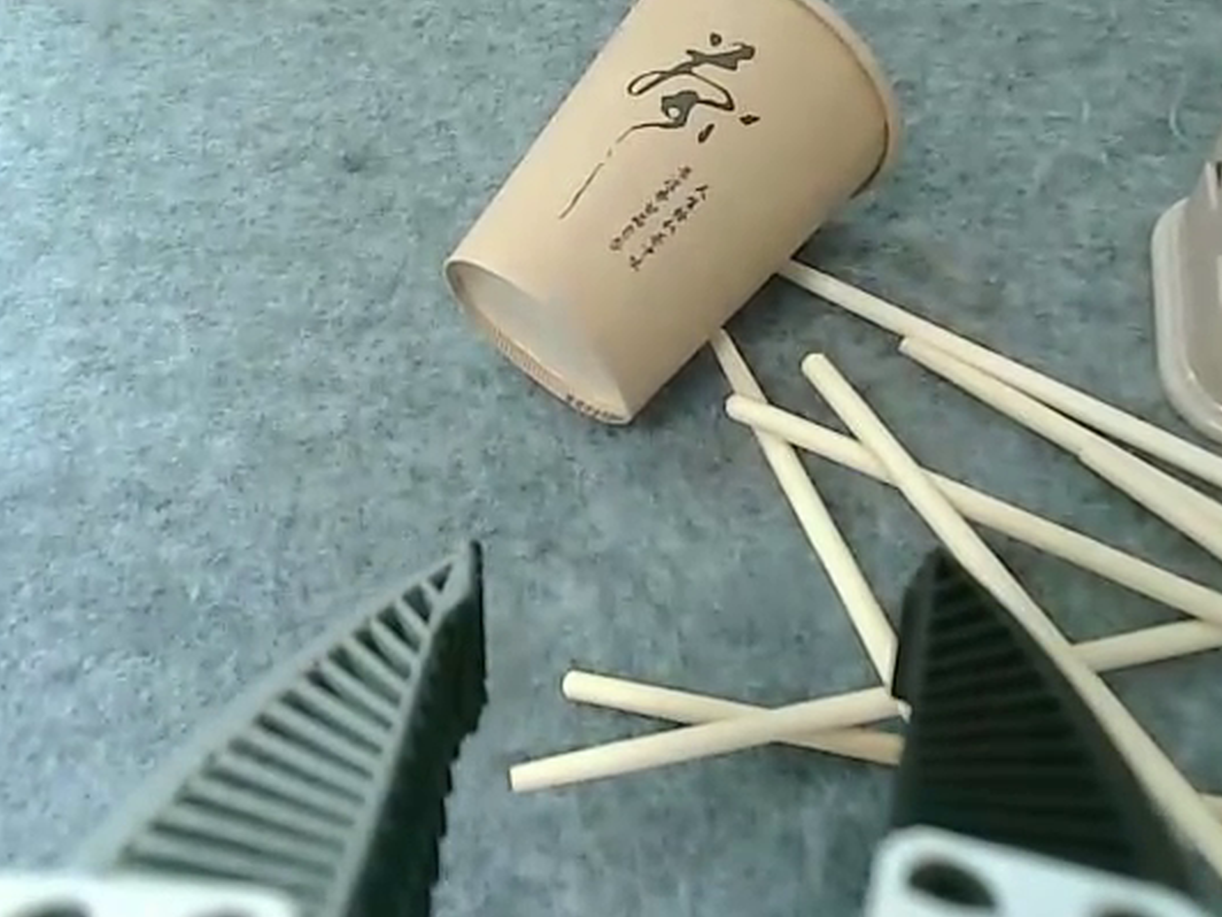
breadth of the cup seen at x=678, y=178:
0.054 m
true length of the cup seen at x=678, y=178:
0.094 m
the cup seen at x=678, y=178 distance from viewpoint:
0.191 m
